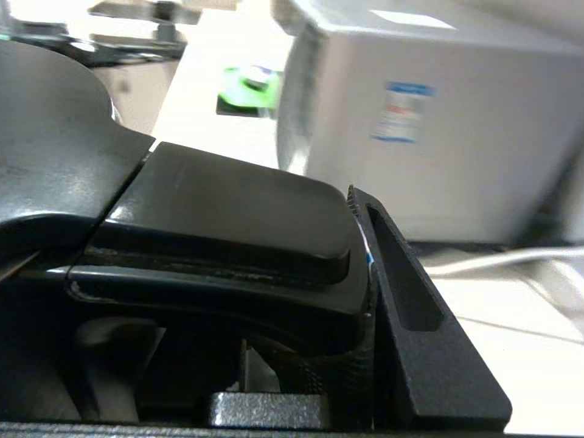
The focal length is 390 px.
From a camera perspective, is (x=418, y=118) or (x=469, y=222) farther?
(x=469, y=222)

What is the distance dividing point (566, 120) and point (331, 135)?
0.271 meters

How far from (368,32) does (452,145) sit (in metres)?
0.168

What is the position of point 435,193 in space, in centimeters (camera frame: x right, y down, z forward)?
(18.0, -3.3, 50.4)

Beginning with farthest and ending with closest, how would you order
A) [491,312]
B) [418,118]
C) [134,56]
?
[134,56] → [491,312] → [418,118]

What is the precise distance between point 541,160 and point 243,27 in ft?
3.735

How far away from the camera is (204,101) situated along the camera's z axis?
2.992 feet

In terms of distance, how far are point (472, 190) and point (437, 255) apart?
4.10 inches

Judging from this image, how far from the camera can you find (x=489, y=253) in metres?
0.580

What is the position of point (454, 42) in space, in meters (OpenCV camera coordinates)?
(0.159, -0.173, 0.393)

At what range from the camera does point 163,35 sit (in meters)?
1.214

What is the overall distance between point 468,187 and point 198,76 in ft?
2.557

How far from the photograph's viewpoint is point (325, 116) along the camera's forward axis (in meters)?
0.422

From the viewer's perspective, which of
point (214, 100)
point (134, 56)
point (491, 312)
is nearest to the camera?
point (491, 312)

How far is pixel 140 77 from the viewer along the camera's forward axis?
135.4 cm

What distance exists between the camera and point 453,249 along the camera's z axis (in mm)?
573

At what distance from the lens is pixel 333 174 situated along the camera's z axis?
1.528 feet

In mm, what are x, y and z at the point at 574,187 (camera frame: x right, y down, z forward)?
(358, -40, 512)

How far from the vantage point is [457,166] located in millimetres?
482

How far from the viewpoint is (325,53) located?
0.389 metres

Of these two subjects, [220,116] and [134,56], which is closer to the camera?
[220,116]

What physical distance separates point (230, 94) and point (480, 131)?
0.631 meters
